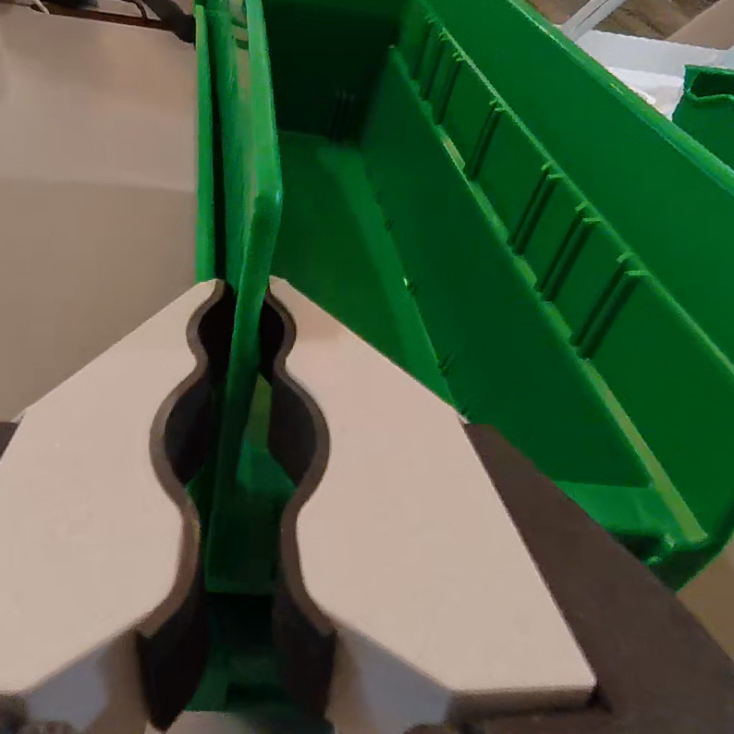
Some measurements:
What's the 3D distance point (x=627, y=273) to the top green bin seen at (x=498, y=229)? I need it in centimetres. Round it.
roughly 6 centimetres
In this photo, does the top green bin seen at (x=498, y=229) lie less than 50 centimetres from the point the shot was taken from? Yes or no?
yes
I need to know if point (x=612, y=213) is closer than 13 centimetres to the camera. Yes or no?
no
